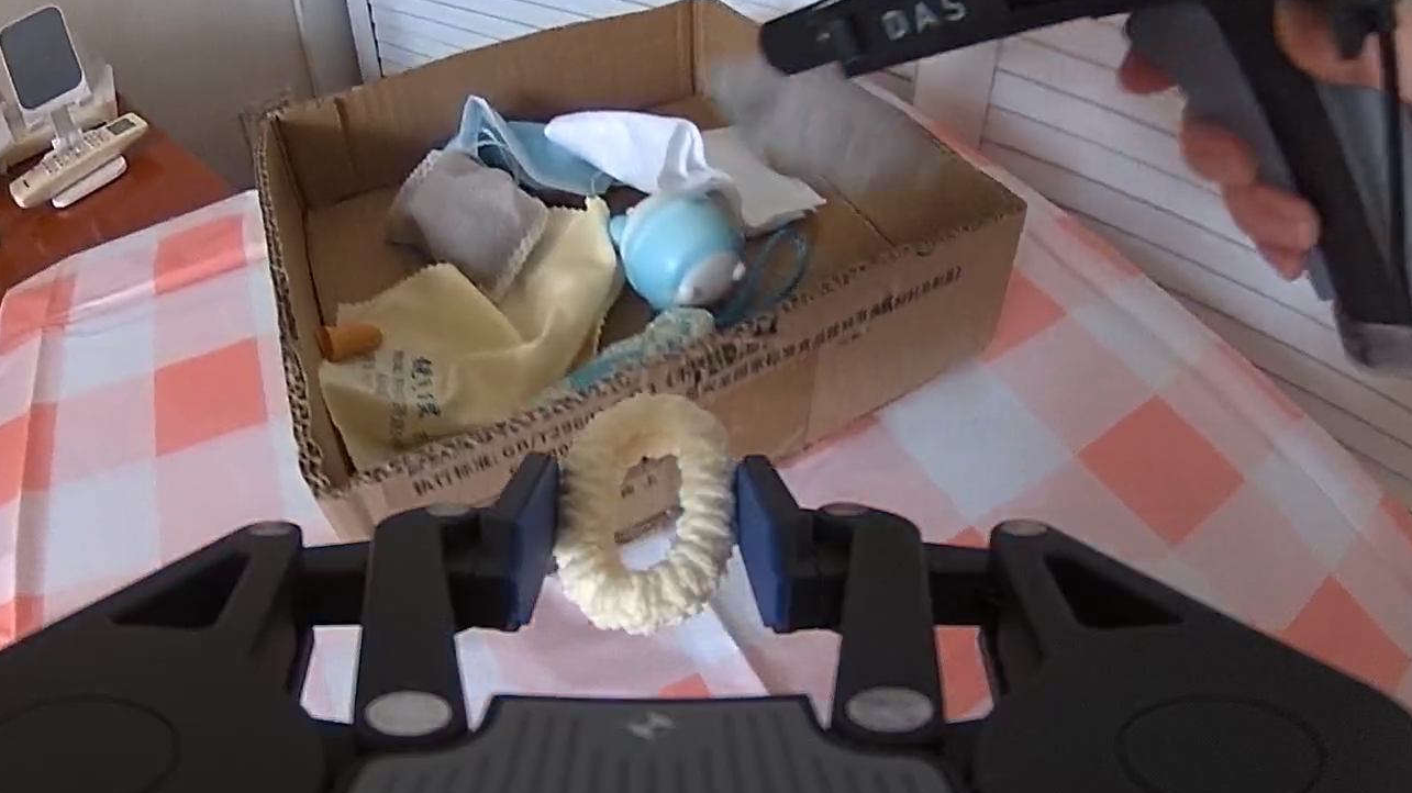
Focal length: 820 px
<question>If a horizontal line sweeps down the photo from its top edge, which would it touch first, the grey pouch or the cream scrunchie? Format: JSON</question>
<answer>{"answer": "the grey pouch"}</answer>
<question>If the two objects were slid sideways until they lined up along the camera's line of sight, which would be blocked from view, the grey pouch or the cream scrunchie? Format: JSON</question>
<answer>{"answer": "the grey pouch"}</answer>
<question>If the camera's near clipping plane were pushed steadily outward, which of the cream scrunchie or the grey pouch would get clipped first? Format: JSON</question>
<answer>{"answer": "the cream scrunchie"}</answer>
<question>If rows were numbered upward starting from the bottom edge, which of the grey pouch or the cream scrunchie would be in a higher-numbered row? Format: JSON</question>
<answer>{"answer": "the grey pouch"}</answer>
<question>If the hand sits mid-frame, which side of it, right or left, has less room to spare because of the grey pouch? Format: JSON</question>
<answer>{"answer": "left"}</answer>
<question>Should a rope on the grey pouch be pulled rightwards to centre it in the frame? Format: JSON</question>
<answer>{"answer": "yes"}</answer>
